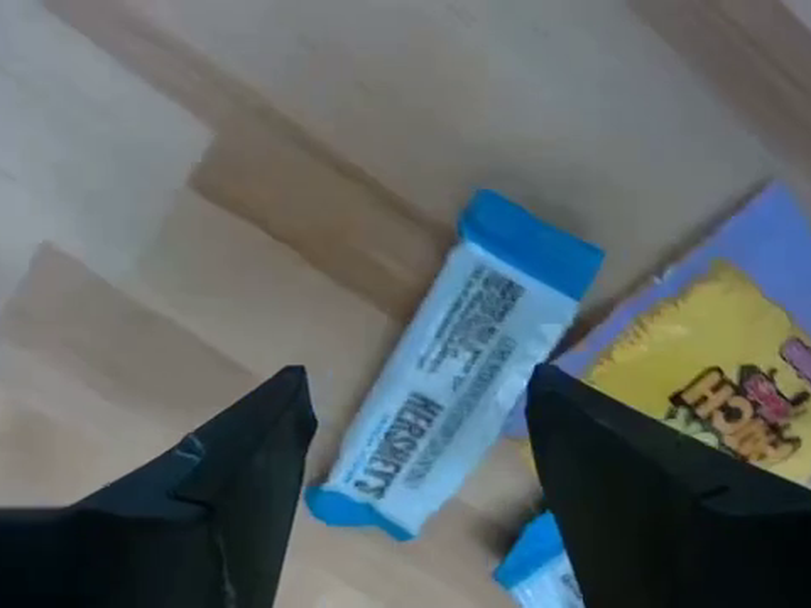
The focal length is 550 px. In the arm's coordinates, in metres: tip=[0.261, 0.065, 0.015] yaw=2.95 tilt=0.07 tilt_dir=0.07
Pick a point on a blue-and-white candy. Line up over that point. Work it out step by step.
Blue-and-white candy: pixel (446, 389)
Spot straight below the gripper: (429, 359)
Offset right in the picture ≈ 0.004 m
Offset up in the picture ≈ -0.006 m
Picture right, in the arm's axes = (cos(yaw), sin(yaw)) = (cos(2.95), sin(2.95)) = (-0.982, 0.190)
Picture up, in the arm's axes = (-sin(yaw), cos(yaw)) = (-0.190, -0.982)
Move = offset right × picture right + offset up × picture up = 0.004 × (-0.982, 0.190) + (-0.006) × (-0.190, -0.982) = (-0.003, 0.007) m
New position = tip + move = (0.261, 0.065) + (-0.003, 0.007) = (0.258, 0.072) m
Length of the move = √((-0.003)² + 0.007²) = 0.008 m
Lined up before moving (within 0.02 m)? 0.008 < 0.02, so yes
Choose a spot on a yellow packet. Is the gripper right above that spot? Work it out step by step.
Yellow packet: pixel (735, 372)
Spot straight below the gripper: (429, 359)
Offset right in the picture ≈ 0.072 m
Offset up in the picture ≈ -0.005 m
Picture right, in the arm's axes = (cos(yaw), sin(yaw)) = (cos(2.95), sin(2.95)) = (-0.982, 0.190)
Picture up, in the arm's axes = (-sin(yaw), cos(yaw)) = (-0.190, -0.982)
Move = offset right × picture right + offset up × picture up = 0.072 × (-0.982, 0.190) + (-0.005) × (-0.190, -0.982) = (-0.070, 0.019) m
New position = tip + move = (0.261, 0.065) + (-0.070, 0.019) = (0.191, 0.084) m
Length of the move = √((-0.070)² + 0.019²) = 0.073 m
Lined up (within 0.02 m)? 0.073 ≥ 0.02, so no
